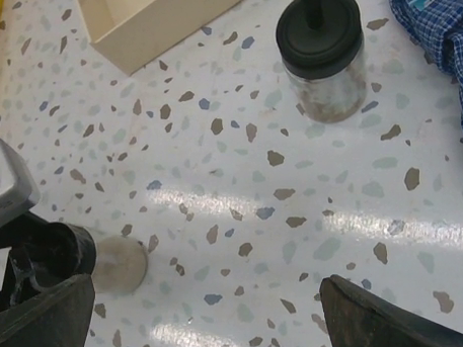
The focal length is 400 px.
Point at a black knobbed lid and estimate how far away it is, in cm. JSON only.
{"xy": [318, 26], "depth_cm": 28.9}
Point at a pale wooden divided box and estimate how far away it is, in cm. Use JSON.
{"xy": [136, 21], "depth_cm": 42.2}
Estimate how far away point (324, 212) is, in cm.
37.9
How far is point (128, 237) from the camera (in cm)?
46.2
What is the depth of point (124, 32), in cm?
43.1
